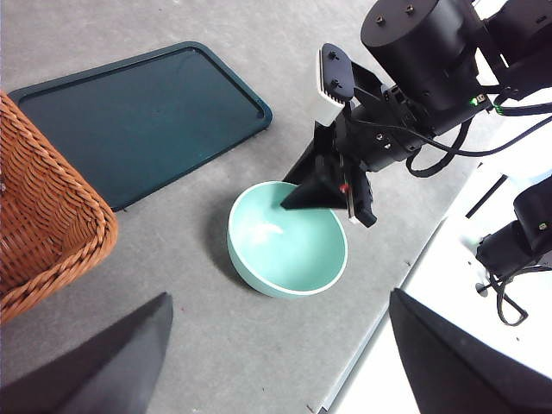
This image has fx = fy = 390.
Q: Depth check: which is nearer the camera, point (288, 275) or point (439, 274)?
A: point (288, 275)
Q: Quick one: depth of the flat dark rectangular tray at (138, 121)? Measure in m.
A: 0.436
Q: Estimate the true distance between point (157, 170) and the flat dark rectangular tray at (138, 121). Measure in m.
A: 0.068
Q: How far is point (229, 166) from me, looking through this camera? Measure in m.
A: 0.458
